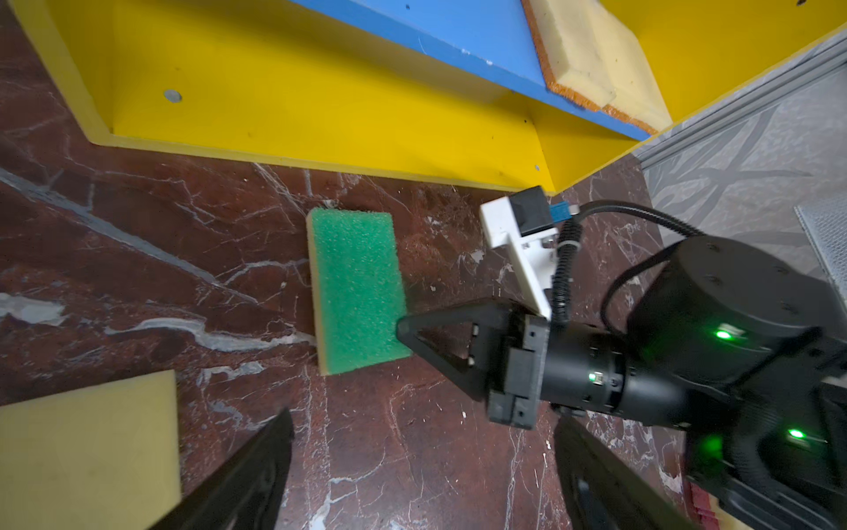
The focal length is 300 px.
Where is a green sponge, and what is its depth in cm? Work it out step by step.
Pixel: (357, 284)
Opposite edges: (351, 211), (364, 366)
Size in pixels = sqrt((364 - 351)^2 + (366 - 211)^2) = 156 px
Physical size ≈ 11.5 cm
Depth = focal length * physical size / size in pixels = 300 * 11.5 / 156 = 22.1 cm
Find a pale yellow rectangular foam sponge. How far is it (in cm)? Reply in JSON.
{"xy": [89, 444], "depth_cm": 14.5}
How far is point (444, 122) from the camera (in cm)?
36.5
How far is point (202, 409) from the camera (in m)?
0.184
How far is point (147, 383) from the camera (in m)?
0.161
